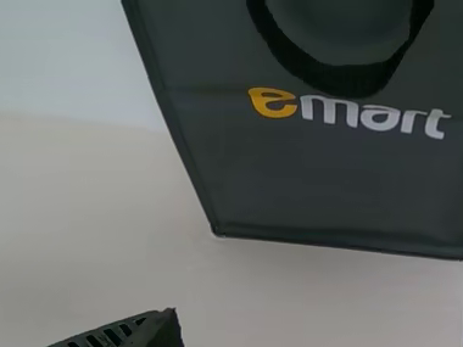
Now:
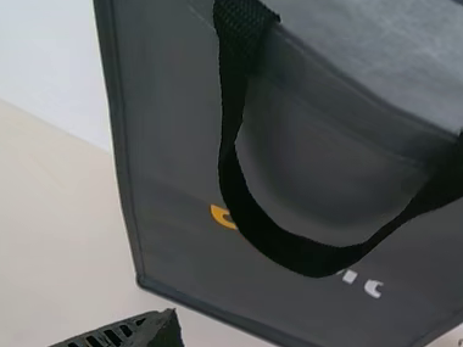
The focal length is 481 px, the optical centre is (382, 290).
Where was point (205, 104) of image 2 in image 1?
out of view
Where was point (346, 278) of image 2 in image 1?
[404, 128]
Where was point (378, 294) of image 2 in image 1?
[441, 134]
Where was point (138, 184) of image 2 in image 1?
[177, 101]
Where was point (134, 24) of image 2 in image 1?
out of view
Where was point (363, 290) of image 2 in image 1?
[425, 134]
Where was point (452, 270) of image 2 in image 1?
out of view
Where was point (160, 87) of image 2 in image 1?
out of view
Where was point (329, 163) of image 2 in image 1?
out of view
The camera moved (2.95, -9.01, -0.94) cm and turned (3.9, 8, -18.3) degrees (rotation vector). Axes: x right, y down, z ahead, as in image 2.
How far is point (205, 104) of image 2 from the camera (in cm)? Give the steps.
Same point in image 1: out of view, so can't triangulate
Depth by eye ≈ 26.5 cm
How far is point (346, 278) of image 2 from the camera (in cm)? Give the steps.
Same point in image 1: (404, 128)
Lens distortion: small
Corrected for the turn = (404, 128) rotated by (-3.9, -8, 18.3) degrees = (382, 168)
Disparity in y = 168 - 278 = -110 px
Pixels from centre = 168 - 290 = -122 px
Depth = (focal length × move down - pixels from centre × move ahead) / disparity = (481 × (-9.01) - (-122) × (-0.94)) / (-110) = (-4333.81 - 114.68) / (-110) = -4448.49 / (-110) = 40.4 cm
